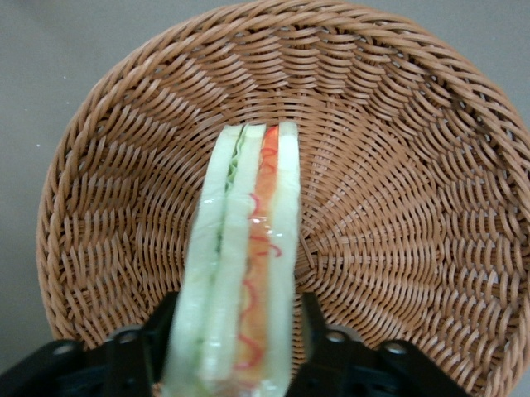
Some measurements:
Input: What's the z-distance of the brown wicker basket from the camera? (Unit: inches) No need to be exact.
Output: 8
